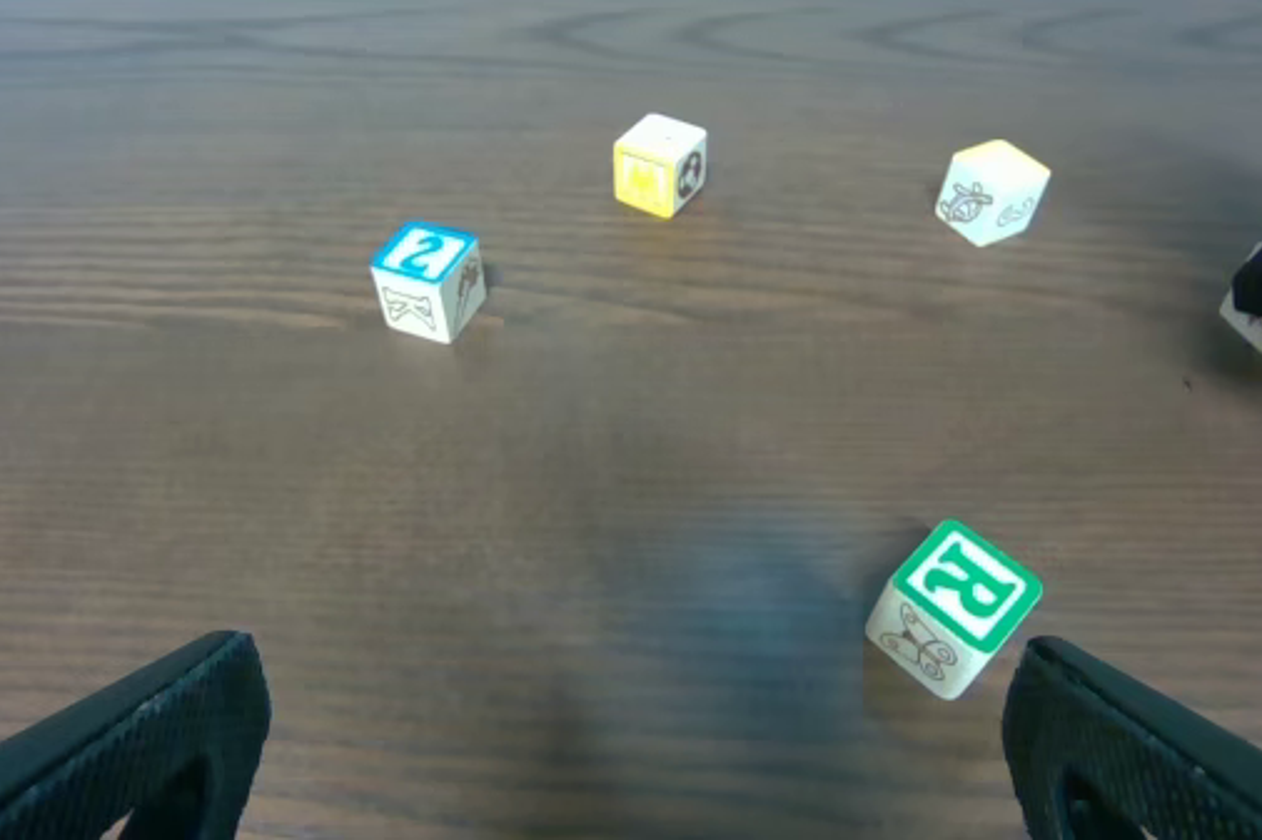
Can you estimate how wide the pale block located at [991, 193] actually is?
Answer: 4.1 cm
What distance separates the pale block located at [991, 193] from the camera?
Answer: 33.1 cm
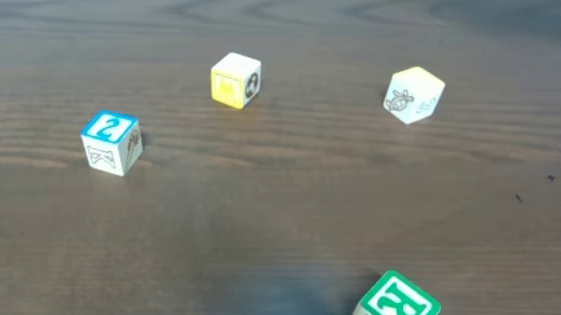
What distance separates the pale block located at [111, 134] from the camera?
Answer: 28.7 cm
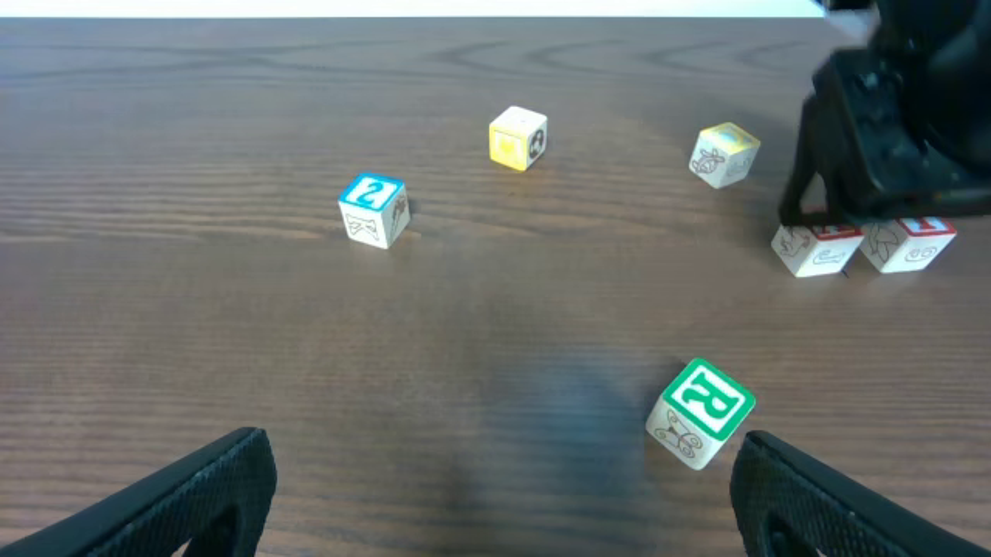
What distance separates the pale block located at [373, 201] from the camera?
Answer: 28.6 cm
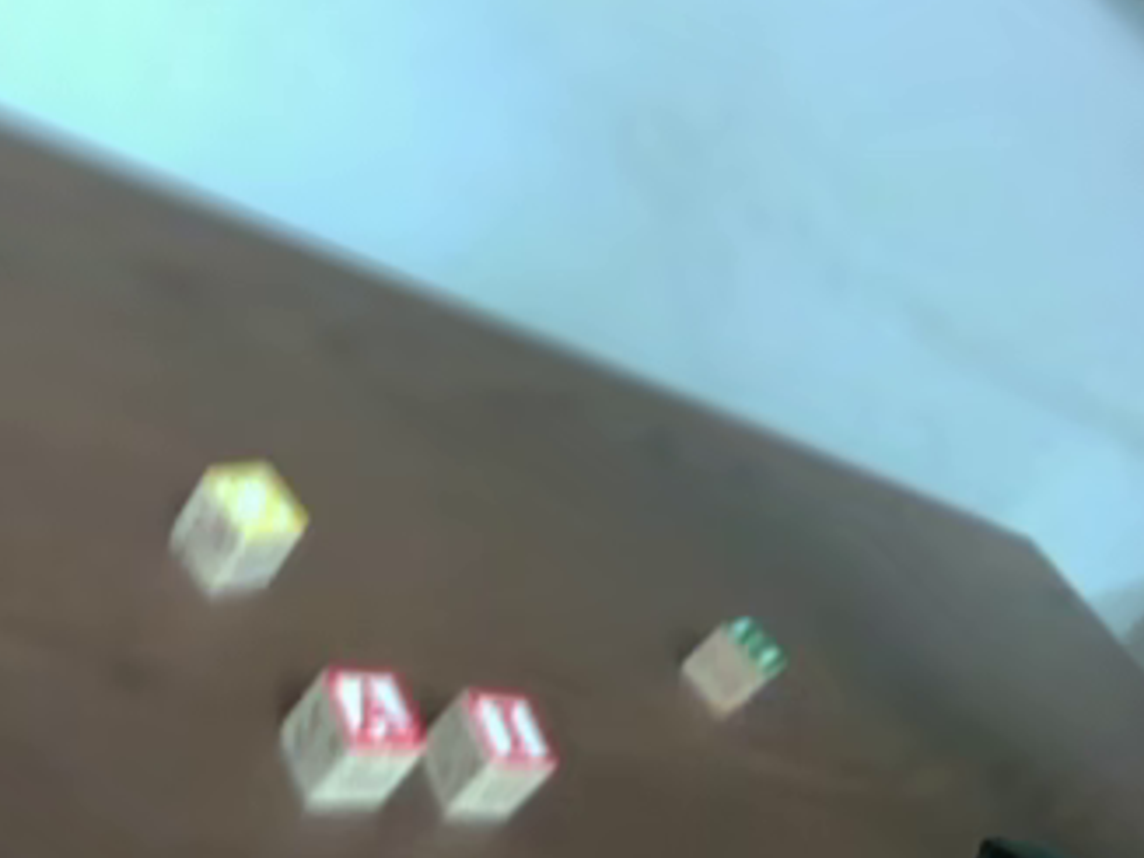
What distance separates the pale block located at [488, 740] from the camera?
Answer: 36.9 cm
